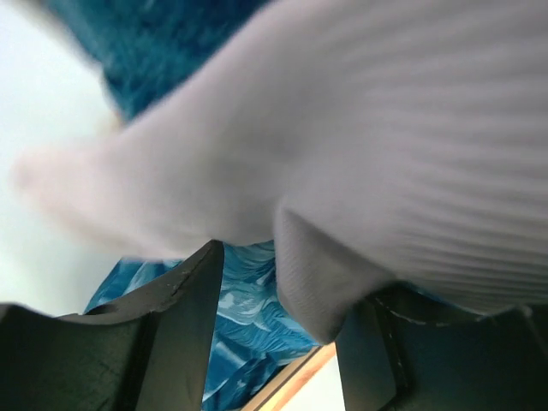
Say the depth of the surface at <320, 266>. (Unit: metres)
0.103 m from the camera.

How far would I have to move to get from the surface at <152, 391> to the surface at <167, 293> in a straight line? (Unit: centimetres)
I'd say 2.3 cm.

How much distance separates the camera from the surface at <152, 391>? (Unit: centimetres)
Around 7.1 cm.

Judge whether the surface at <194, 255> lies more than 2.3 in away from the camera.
Yes

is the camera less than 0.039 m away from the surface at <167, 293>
No

